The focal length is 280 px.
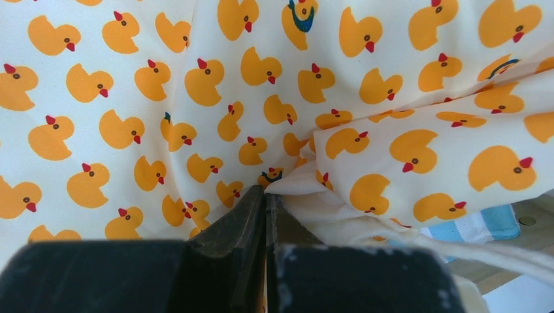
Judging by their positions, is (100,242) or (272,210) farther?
(272,210)

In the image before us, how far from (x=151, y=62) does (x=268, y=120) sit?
0.195 ft

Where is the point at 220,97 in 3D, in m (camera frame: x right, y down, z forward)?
(-0.024, -0.028, 0.124)

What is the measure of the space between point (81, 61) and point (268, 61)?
85 mm

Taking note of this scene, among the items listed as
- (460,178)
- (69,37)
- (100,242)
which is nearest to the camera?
(100,242)

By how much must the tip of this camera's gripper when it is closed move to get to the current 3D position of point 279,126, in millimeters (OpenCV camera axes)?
(7, -32, -18)

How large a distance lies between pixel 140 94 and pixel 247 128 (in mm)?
52

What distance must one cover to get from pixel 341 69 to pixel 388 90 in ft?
0.070

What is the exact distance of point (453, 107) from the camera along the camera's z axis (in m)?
0.110

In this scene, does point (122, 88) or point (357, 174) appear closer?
point (357, 174)

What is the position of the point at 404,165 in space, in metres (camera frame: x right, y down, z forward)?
(0.047, 0.002, 0.103)

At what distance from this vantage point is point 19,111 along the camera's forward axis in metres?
0.128

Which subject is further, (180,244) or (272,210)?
(272,210)

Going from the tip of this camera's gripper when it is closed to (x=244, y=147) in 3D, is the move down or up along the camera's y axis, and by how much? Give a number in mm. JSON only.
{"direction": "up", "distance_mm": 23}

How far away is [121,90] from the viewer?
0.423 ft

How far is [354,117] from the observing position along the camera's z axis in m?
0.123

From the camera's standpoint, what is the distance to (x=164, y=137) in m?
0.138

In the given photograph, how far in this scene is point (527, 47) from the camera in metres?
0.102

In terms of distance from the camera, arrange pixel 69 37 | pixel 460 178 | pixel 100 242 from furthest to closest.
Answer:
pixel 69 37 > pixel 460 178 > pixel 100 242

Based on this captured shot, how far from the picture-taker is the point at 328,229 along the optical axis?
12.9cm

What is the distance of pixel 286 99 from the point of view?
0.125 m

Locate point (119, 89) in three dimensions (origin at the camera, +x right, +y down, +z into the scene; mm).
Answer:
(-72, -32, 129)

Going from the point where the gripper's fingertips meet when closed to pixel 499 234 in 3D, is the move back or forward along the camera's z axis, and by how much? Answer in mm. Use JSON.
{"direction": "forward", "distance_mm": 60}

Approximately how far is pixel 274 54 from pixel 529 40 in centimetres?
9.4

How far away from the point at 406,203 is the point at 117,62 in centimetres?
13.7

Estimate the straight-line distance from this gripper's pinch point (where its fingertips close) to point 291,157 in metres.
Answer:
0.024

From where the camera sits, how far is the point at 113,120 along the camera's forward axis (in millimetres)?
133
